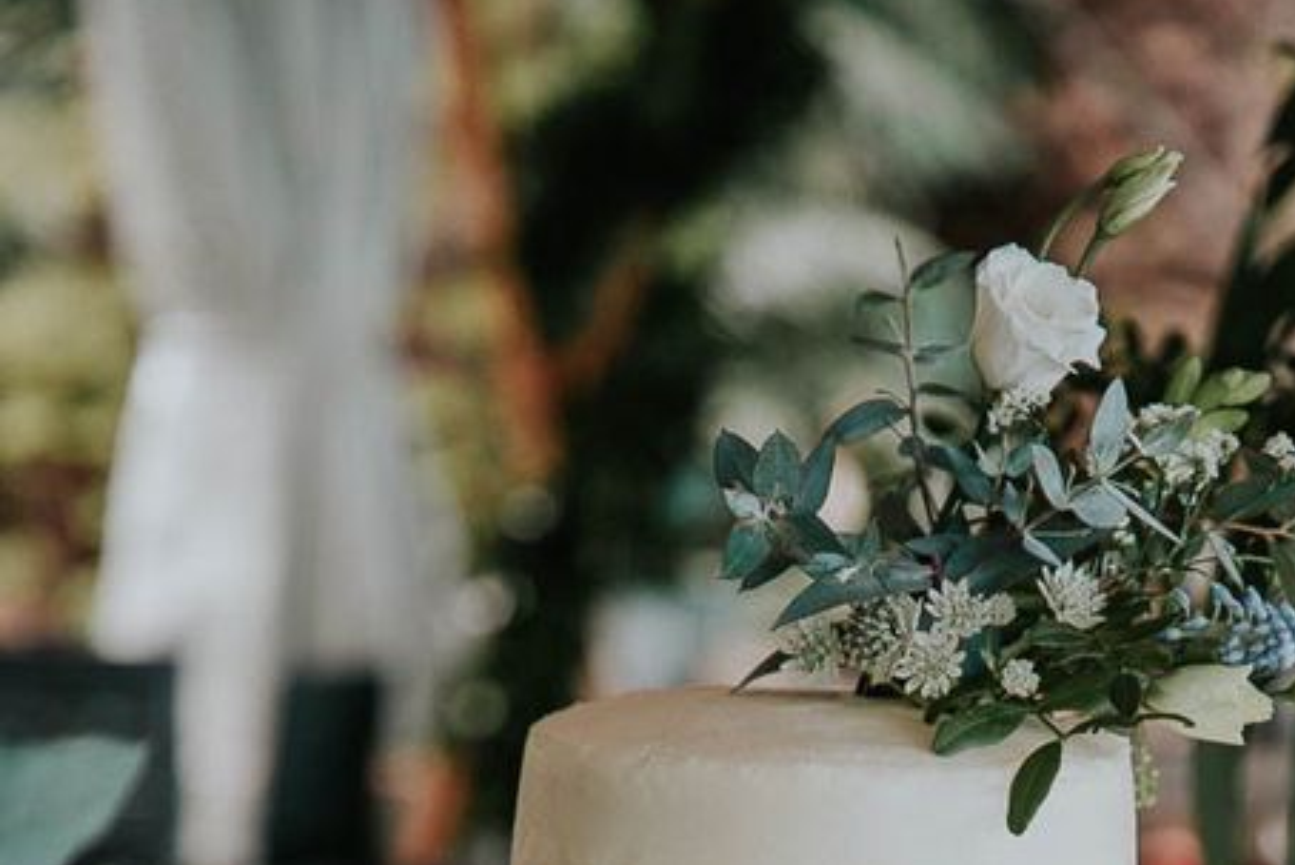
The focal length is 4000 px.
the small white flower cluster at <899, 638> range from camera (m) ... 0.967
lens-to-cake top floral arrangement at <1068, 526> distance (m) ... 0.973
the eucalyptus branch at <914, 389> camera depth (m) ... 0.943
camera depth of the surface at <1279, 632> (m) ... 0.949
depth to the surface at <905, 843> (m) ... 0.941
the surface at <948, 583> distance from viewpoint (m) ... 0.953
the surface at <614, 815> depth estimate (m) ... 0.950
